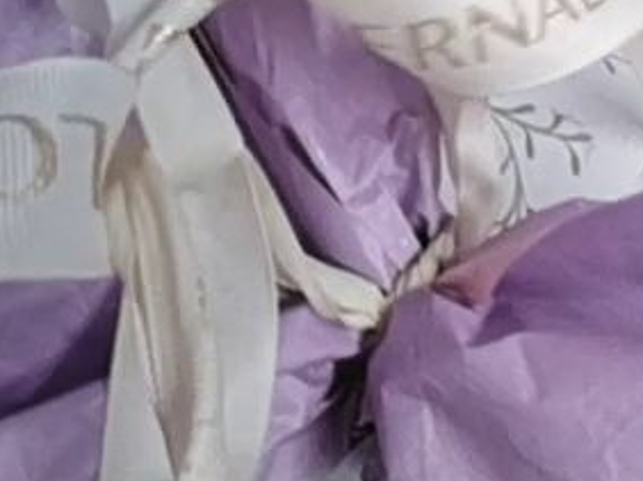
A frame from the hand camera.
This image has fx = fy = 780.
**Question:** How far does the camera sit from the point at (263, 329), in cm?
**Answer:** 10.5

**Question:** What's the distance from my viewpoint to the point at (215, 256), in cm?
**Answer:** 10.0

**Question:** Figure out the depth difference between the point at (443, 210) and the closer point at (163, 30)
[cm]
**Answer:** 3.8

